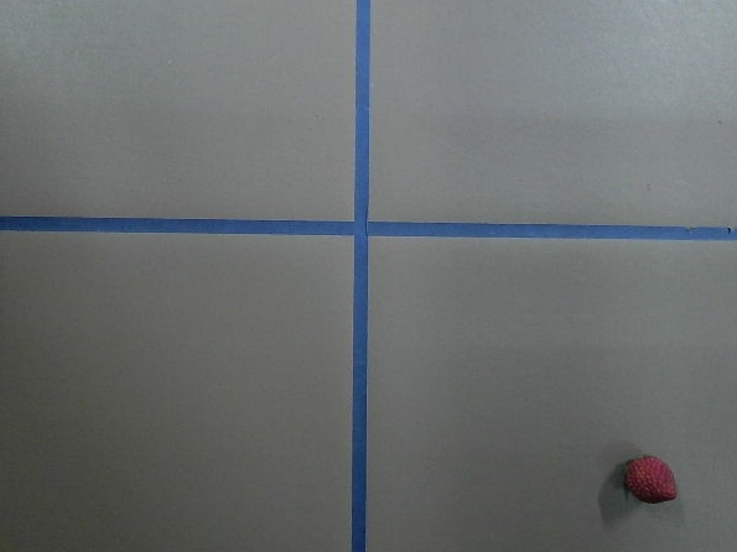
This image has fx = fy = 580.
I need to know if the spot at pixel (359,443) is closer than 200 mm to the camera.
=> No
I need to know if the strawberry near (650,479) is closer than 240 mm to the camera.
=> No
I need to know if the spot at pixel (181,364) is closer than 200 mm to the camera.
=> No
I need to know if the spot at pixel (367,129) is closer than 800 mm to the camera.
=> Yes
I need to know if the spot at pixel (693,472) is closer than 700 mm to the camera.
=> Yes
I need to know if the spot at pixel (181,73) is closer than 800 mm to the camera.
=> Yes
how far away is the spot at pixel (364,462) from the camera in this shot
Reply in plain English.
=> The spot at pixel (364,462) has a depth from the camera of 396 mm.
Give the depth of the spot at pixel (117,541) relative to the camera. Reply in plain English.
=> The distance between the camera and the spot at pixel (117,541) comes out to 385 mm.
